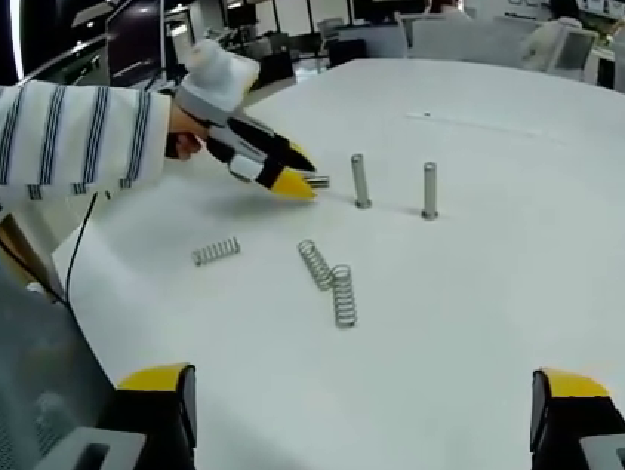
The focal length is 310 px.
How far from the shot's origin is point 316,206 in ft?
1.147

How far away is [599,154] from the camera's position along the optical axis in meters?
0.320

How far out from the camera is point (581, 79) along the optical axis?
131.7 cm

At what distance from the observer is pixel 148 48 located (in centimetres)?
49.5

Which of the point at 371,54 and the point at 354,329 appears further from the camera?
the point at 371,54

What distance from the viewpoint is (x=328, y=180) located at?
1.221 ft

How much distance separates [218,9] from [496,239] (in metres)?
6.684

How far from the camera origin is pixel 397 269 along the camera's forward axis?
254 millimetres

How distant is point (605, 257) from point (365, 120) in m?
0.441

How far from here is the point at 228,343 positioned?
0.766 ft

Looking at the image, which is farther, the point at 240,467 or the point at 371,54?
the point at 371,54

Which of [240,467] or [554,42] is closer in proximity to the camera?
[240,467]

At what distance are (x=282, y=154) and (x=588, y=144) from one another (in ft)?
1.583

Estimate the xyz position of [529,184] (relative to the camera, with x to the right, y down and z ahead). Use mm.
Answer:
(251, -61, 300)

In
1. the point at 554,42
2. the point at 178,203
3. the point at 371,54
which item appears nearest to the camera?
the point at 178,203

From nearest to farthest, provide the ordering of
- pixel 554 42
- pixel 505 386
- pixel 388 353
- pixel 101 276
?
1. pixel 505 386
2. pixel 388 353
3. pixel 101 276
4. pixel 554 42

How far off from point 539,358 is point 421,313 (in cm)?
9.5

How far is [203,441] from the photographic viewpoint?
172 mm

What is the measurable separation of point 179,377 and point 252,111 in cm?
75.7

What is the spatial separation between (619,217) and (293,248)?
366 mm

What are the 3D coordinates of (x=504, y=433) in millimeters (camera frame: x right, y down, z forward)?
(108, 119, 132)

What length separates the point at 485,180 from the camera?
0.324 meters

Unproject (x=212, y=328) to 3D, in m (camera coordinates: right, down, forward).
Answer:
(-0.086, 0.078, 0.248)
